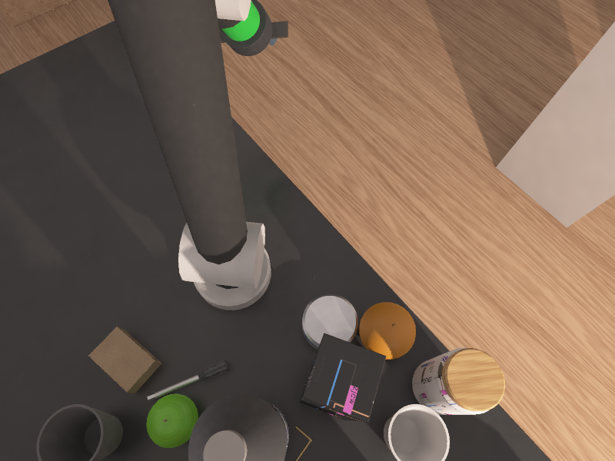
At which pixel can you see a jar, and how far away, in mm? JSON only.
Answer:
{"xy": [459, 383], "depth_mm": 479}

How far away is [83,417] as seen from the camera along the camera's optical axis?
1.805ft

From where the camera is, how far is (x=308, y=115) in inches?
62.29

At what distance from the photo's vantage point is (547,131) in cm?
125.0

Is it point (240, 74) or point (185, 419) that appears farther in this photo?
point (240, 74)

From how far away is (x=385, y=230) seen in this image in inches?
54.72

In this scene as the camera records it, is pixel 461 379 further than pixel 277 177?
No

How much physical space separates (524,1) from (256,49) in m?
1.849

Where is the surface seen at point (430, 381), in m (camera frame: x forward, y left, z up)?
(0.528, -0.159, -0.195)

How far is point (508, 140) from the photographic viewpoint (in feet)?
5.126

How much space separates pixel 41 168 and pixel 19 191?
5.6 centimetres

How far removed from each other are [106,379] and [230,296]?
0.216 metres

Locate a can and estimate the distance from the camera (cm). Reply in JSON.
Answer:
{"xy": [329, 319], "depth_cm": 61.6}

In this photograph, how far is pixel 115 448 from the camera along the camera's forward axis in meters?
0.562

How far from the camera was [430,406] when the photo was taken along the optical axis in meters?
0.562

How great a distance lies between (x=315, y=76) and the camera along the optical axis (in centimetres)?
166.6

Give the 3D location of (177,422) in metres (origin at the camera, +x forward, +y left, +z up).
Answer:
(0.530, 0.169, -0.249)

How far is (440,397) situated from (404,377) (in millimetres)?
114

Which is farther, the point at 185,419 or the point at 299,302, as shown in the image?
the point at 299,302
